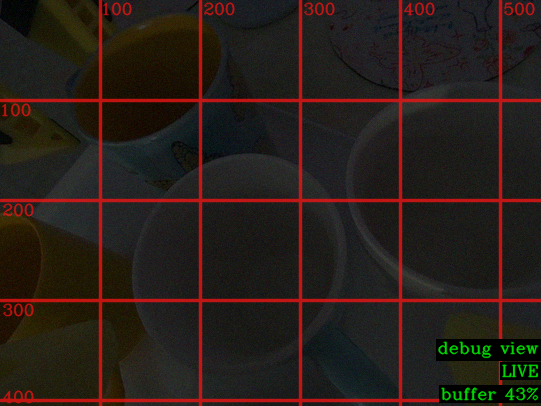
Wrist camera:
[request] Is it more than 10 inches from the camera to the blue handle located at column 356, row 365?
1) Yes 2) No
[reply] 2)
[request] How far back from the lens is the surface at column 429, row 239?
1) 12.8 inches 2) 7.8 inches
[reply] 2)
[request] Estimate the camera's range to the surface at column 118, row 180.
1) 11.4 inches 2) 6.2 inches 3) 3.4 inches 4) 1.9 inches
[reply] 1)
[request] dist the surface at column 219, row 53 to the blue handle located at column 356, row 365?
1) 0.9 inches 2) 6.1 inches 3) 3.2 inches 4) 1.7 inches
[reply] 2)
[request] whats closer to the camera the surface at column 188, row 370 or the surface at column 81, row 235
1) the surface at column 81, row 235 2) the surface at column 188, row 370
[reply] 2)
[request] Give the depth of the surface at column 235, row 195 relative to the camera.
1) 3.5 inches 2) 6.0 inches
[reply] 2)
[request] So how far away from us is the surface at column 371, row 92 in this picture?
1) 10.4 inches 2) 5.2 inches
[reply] 1)
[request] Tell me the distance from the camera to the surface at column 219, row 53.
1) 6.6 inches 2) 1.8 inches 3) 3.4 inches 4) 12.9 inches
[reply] 1)
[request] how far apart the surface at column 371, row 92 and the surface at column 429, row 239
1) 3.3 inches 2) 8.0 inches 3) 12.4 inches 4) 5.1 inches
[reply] 4)
